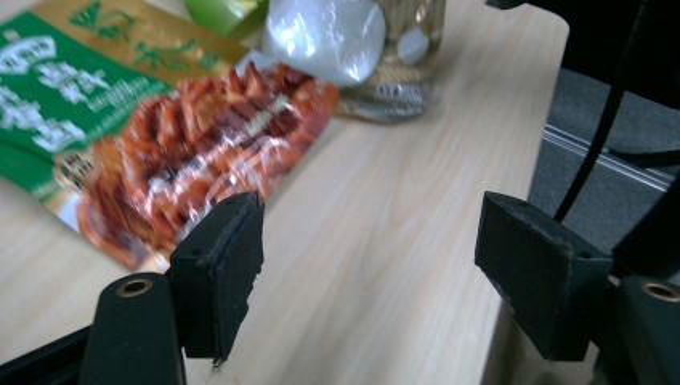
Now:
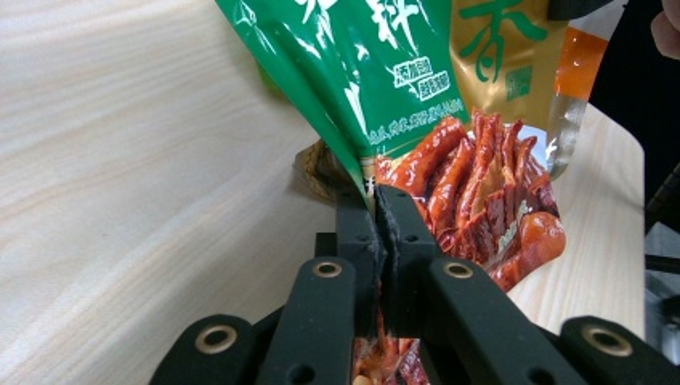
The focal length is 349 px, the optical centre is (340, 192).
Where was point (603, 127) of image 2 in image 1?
[526, 17]
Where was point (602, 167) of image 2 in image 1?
[518, 46]
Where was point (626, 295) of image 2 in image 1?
[526, 132]
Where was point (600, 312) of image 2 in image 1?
[498, 145]
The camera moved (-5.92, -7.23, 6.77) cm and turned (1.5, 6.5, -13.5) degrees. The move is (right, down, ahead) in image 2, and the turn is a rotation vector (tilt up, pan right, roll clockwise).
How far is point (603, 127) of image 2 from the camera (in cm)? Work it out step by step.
In image 1: (526, 17)
Lens distortion: small
With the camera's turn undone = (526, 17) rotated by (-1.5, -6.5, 13.5) degrees = (508, 78)
Disparity in x = 508 − 603 = -95 px
Pixels from centre = 508 − 340 = 168 px
Depth = (focal length × move right − pixels from centre × move ahead) / disparity = (349 × (-5.92) − 168 × 6.77) / (-95) = (-2066.08 − 1137.36) / (-95) = -3203.44 / (-95) = 33.7 cm
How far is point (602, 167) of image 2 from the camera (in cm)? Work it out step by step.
In image 1: (518, 46)
Lens distortion: small
With the camera's turn undone = (518, 46) rotated by (-1.5, -6.5, 13.5) degrees = (495, 102)
Disparity in x = 495 − 602 = -107 px
Pixels from centre = 495 − 340 = 155 px
Depth = (focal length × move right − pixels from centre × move ahead) / disparity = (349 × (-5.92) − 155 × 6.77) / (-107) = (-2066.08 − 1049.35) / (-107) = -3115.43 / (-107) = 29.1 cm
